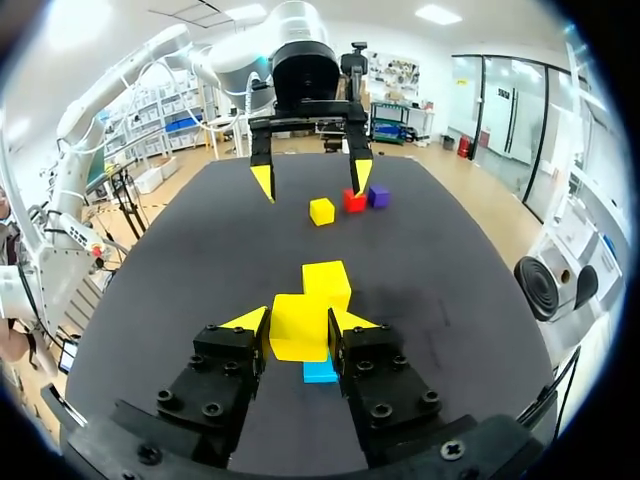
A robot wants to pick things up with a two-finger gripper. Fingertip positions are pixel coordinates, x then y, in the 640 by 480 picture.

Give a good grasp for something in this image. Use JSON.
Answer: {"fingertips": [[307, 219], [335, 211]]}

